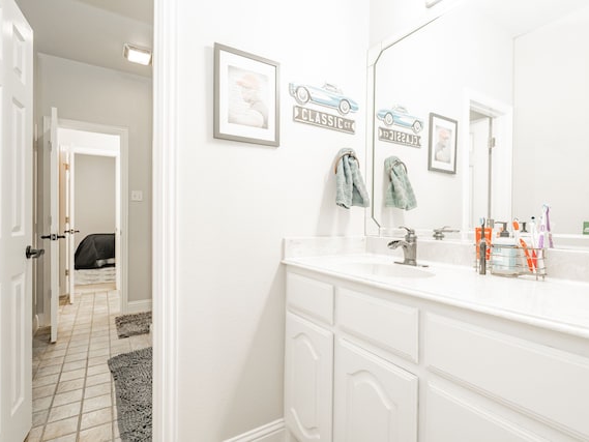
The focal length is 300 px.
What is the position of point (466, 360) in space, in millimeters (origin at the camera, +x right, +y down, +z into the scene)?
(414, 338, 741)

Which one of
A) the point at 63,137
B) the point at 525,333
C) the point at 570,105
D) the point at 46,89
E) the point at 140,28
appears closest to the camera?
the point at 525,333

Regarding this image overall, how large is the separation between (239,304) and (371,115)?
1.28 meters

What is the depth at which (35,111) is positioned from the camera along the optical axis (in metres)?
2.79

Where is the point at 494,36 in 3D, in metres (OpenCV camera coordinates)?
(0.83, -0.77, 1.28)

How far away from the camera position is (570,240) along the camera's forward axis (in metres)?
1.06

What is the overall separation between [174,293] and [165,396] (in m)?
0.41

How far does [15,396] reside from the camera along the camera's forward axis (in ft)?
4.33

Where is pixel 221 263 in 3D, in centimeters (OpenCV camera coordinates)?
(-32, 19, 131)

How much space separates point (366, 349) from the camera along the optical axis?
3.35 ft

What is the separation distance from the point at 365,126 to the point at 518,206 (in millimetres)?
901

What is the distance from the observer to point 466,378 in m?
0.74

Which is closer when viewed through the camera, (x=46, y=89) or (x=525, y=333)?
(x=525, y=333)

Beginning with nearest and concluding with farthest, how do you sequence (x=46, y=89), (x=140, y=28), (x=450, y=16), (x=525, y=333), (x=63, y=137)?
1. (x=525, y=333)
2. (x=450, y=16)
3. (x=140, y=28)
4. (x=46, y=89)
5. (x=63, y=137)

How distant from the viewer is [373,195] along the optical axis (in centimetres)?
180

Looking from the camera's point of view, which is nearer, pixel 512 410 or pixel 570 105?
pixel 512 410

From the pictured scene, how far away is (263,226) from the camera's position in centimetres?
143

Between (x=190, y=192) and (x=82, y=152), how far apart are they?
19.3ft

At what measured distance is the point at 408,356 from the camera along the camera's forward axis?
0.88 metres

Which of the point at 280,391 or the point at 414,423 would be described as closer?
the point at 414,423

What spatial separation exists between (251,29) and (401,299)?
4.29ft

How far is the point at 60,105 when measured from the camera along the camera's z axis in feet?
9.87

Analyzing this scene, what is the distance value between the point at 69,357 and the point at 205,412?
169 cm
